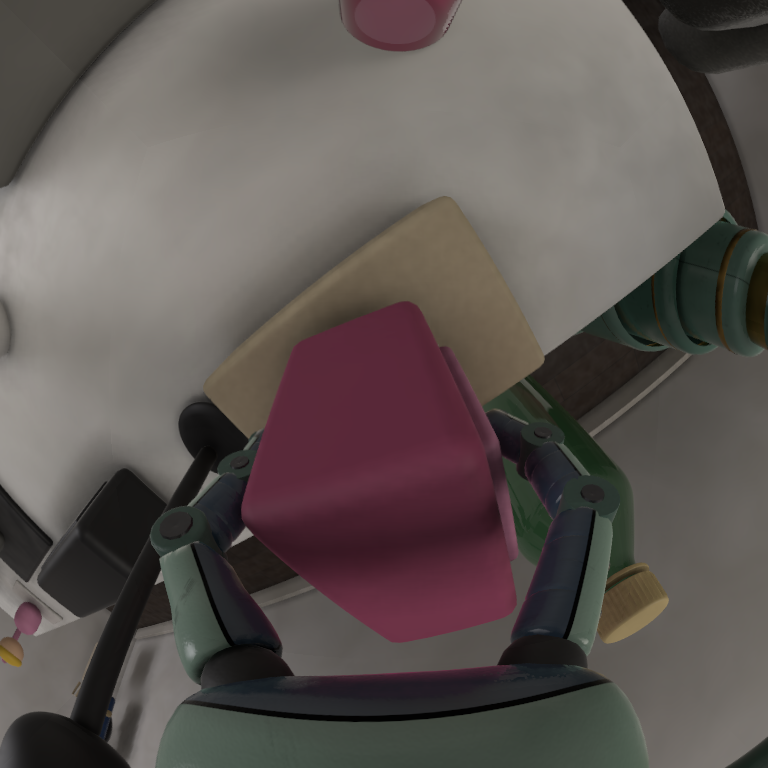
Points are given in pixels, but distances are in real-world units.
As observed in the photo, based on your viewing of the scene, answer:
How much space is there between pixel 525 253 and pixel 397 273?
3.65 inches

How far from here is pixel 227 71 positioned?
4.83 inches

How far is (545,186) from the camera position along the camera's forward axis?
161 millimetres

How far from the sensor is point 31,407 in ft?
0.643

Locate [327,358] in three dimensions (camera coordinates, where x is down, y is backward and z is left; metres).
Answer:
(-0.007, -0.098, 0.016)

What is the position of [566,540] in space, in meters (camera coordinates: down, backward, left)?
(0.025, -0.046, -0.029)

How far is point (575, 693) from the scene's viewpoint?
0.020 m

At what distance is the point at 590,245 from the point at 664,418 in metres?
1.077

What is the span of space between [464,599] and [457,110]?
0.212 meters

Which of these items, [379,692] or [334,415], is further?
[334,415]

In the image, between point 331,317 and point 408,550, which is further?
point 331,317

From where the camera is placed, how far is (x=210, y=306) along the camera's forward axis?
0.589ft

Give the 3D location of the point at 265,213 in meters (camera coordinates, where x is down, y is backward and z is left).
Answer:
(-0.089, -0.161, 0.062)

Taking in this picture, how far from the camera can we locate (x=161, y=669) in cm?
130.3

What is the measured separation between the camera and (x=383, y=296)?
13.5 centimetres

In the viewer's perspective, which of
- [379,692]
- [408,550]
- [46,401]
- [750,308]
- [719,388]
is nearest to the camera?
[379,692]

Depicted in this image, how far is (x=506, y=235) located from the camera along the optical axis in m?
0.173

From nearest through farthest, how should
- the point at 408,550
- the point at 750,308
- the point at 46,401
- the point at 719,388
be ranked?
the point at 408,550 < the point at 46,401 < the point at 750,308 < the point at 719,388

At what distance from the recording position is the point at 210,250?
16.6cm

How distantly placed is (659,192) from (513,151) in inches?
4.53

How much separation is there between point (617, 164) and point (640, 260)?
0.214 ft

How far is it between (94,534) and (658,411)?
134.3 cm

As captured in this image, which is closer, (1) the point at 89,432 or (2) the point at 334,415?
(2) the point at 334,415
